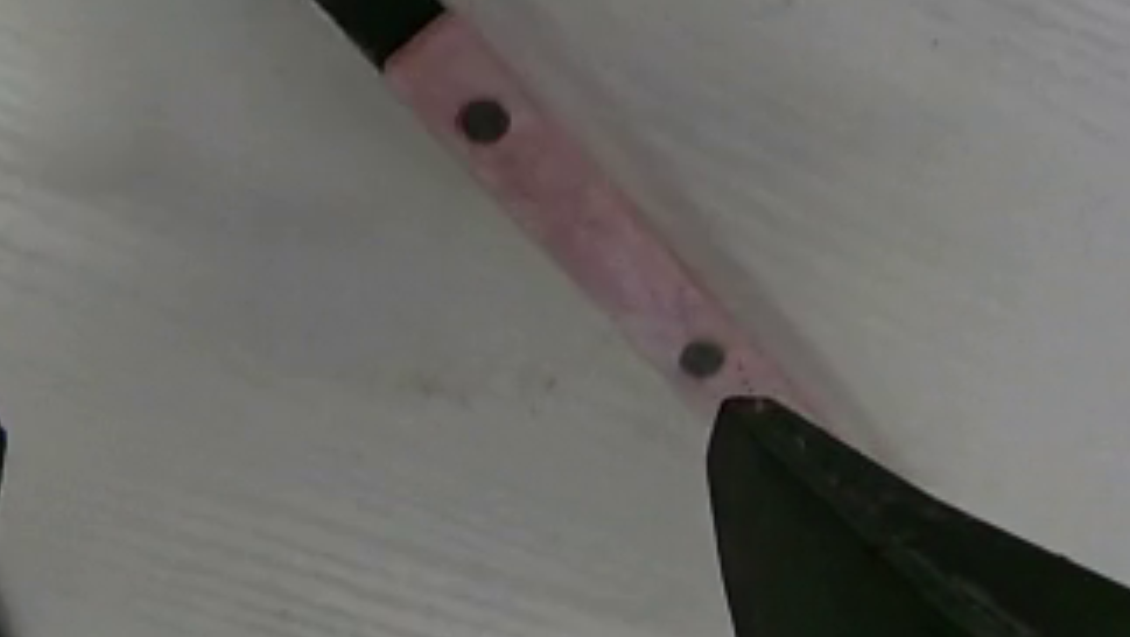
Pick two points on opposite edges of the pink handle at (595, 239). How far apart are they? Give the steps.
True span: about 1.2 cm
Edges: (566, 267), (635, 202)
Span in pixels = sqrt((635 - 566)^2 + (267 - 202)^2) = 95 px
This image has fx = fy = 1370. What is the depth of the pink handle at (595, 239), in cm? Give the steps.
Depth = focal length * true span / span in pixels = 1370 * 1.2 / 95 = 17.3 cm
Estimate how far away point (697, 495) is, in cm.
20.1
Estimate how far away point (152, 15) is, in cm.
16.4
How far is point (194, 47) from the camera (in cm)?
16.6
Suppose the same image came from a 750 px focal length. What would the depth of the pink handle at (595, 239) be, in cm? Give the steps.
Depth = focal length * true span / span in pixels = 750 * 1.2 / 95 = 9.5 cm
